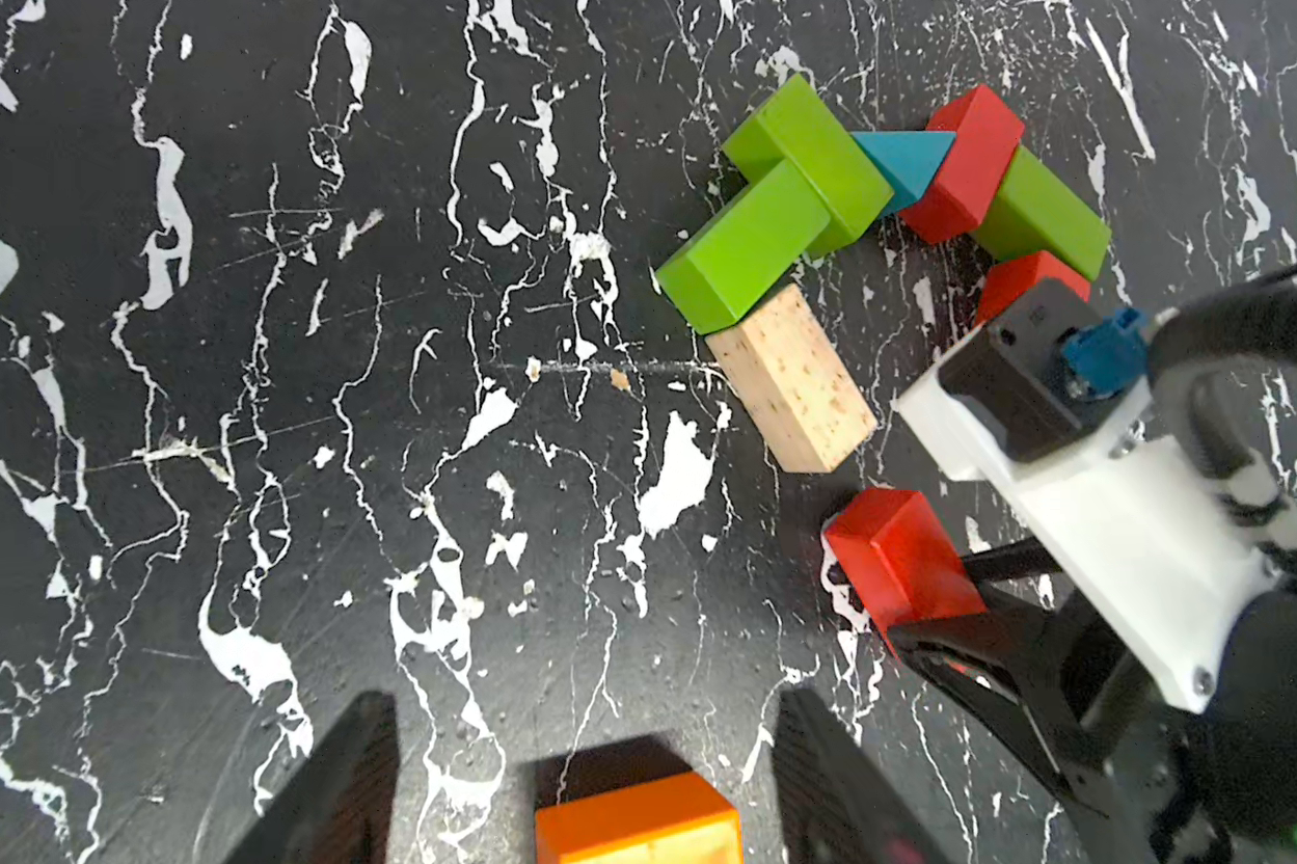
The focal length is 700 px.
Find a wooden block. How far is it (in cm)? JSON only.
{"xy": [775, 355], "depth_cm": 24.7}
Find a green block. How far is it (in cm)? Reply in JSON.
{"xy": [795, 134], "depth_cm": 26.5}
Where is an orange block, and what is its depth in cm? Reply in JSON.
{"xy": [644, 848], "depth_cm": 20.3}
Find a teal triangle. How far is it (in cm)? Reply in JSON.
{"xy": [907, 156], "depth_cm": 28.0}
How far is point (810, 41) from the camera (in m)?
0.31
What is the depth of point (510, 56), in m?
0.27
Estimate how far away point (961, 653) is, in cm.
21.8
